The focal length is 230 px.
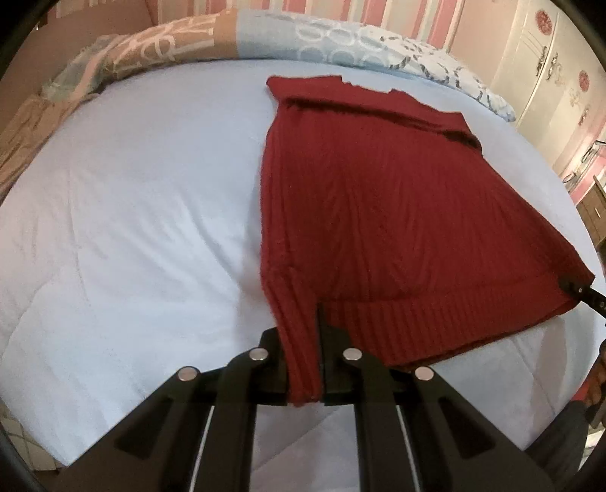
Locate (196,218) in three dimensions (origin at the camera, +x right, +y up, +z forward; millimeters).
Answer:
(-96, 28, 194)

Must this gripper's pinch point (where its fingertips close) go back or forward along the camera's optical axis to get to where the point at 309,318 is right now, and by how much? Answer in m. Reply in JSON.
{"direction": "back", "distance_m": 0.033}

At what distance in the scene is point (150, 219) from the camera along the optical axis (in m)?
0.188

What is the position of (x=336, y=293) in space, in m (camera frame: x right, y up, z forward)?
(0.022, -0.029, 0.148)

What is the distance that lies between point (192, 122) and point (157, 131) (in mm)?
59

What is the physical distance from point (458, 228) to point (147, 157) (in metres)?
0.380

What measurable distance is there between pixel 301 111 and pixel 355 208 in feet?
0.657

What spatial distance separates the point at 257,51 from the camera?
1.738 ft

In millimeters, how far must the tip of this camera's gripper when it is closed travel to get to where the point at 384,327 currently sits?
54

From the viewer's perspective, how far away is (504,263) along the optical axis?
17.9 cm

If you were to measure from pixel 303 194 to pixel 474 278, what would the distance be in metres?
0.170

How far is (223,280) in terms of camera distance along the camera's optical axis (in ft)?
0.548

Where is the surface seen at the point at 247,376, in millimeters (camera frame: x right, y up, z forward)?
(-18, -40, 64)

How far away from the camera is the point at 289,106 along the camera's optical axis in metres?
0.306

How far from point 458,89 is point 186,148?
97.2 cm

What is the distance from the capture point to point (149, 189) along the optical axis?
0.686ft

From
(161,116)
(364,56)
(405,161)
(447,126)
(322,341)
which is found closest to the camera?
(322,341)

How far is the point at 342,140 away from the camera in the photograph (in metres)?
0.263

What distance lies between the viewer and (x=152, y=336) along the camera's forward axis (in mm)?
136

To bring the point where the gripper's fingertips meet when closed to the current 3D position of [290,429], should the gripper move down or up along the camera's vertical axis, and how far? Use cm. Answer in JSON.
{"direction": "down", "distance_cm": 8.4}

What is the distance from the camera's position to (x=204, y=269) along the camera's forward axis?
0.555ft

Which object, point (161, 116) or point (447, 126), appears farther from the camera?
point (447, 126)

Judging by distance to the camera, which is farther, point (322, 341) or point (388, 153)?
point (388, 153)

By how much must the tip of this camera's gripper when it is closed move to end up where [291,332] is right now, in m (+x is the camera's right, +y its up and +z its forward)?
(-0.004, 0.002, -0.042)

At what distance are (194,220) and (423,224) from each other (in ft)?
0.688

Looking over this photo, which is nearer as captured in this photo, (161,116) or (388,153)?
(388,153)

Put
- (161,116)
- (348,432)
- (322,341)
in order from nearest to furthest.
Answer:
(322,341), (348,432), (161,116)
